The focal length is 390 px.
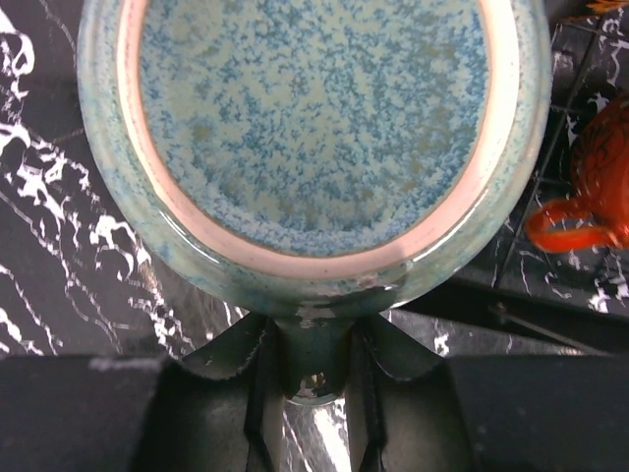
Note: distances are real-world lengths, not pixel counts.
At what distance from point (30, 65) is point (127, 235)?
112 mm

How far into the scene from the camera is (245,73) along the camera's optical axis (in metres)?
0.065

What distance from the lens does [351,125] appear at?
0.068 m

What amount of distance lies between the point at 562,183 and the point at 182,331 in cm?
26.7

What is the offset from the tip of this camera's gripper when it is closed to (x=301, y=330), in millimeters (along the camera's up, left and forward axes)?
(-2, 2, -59)

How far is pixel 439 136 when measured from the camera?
0.230 ft

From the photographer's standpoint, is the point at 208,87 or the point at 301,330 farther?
the point at 301,330

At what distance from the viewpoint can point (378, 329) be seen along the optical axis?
3.69 inches

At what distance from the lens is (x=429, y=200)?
0.236 feet

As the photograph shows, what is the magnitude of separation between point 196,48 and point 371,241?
0.045 m

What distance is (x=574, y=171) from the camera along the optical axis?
193 mm

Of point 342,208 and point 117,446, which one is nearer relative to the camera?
point 117,446

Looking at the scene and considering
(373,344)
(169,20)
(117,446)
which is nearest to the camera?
(117,446)

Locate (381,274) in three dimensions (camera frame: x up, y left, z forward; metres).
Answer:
(-0.007, -0.012, 0.074)

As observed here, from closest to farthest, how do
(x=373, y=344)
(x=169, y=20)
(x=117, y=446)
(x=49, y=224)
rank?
(x=117, y=446)
(x=169, y=20)
(x=373, y=344)
(x=49, y=224)

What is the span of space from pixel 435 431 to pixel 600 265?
271mm

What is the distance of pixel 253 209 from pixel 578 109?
22.2 centimetres

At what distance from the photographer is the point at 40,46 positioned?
219mm

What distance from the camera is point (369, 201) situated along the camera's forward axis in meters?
0.071

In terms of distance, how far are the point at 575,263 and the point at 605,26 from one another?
0.439 ft

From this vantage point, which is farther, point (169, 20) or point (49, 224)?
point (49, 224)

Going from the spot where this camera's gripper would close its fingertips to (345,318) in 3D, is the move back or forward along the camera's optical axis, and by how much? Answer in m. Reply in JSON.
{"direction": "back", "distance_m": 0.059}

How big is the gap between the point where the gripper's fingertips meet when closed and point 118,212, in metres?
0.168

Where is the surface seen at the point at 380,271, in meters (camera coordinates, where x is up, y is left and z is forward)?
(-0.006, -0.012, 0.074)

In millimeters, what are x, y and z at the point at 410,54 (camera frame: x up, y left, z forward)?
(32, -16, 67)

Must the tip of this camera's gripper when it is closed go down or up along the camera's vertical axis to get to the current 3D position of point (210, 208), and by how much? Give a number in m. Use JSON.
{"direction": "up", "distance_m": 0.025}

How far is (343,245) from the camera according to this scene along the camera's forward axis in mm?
72
